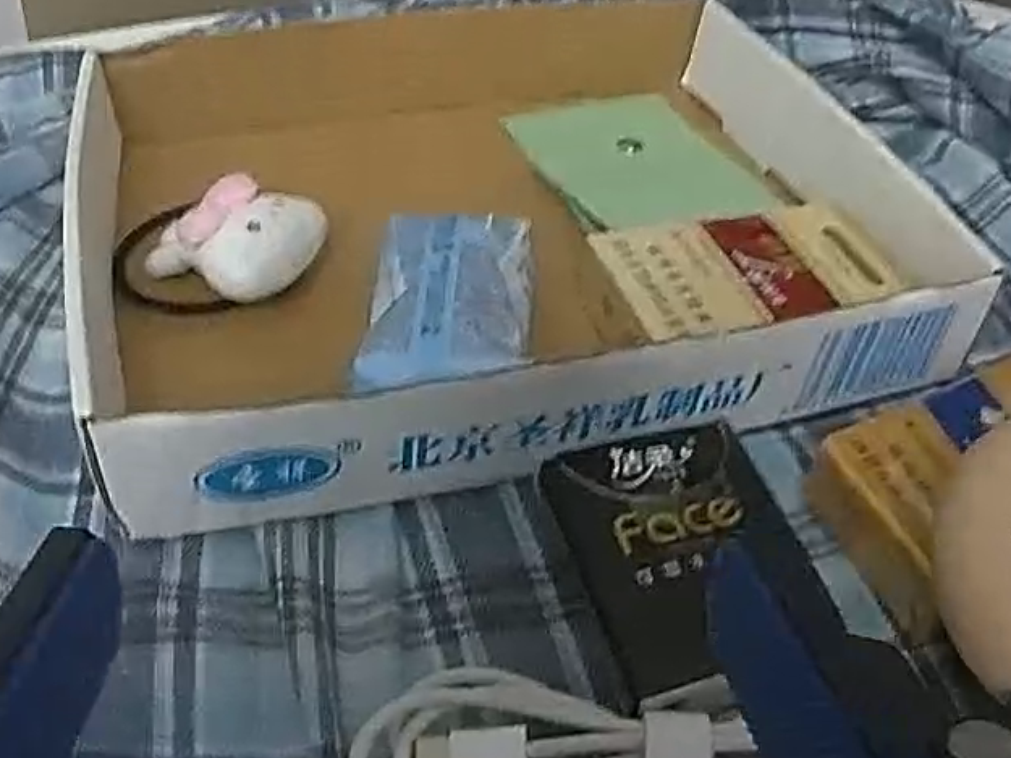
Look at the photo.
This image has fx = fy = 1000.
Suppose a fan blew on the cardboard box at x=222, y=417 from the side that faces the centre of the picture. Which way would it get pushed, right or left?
left

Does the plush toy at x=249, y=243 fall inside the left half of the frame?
yes

